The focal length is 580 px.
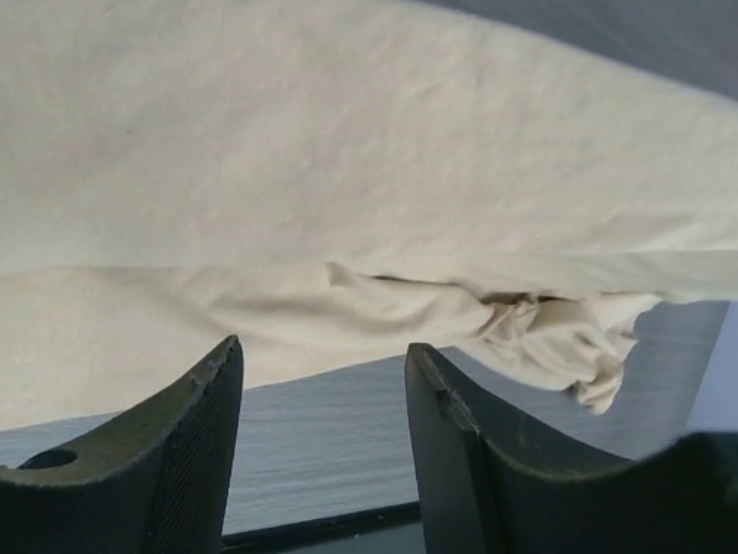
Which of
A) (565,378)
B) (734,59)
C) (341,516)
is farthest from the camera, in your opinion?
(734,59)

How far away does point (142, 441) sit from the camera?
0.080 metres

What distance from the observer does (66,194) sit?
23.1cm

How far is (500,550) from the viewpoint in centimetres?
6.9

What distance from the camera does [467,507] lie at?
0.273 feet

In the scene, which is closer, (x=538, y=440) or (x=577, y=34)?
(x=538, y=440)

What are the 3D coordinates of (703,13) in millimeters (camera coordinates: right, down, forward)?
(296, -233, 520)

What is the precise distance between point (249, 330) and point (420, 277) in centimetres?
12.2

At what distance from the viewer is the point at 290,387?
13.32 inches

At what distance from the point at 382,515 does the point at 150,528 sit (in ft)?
1.267

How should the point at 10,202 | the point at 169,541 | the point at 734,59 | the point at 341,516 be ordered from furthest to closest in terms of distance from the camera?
the point at 734,59 > the point at 341,516 > the point at 10,202 > the point at 169,541

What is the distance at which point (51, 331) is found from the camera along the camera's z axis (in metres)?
0.245

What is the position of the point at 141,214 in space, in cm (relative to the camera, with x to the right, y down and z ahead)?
(-10.1, -2.8, 24.9)

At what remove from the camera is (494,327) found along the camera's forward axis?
446 mm

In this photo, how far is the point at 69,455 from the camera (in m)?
0.074

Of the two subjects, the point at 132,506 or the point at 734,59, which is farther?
the point at 734,59

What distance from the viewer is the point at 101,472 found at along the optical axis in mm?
64

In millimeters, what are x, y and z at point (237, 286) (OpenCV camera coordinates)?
(-68, 5, 297)

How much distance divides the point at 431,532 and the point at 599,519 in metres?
0.070

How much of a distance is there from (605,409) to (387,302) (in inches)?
13.28

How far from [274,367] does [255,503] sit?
0.294 feet

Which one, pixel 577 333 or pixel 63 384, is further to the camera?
pixel 577 333

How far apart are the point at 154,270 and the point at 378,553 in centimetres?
28.9
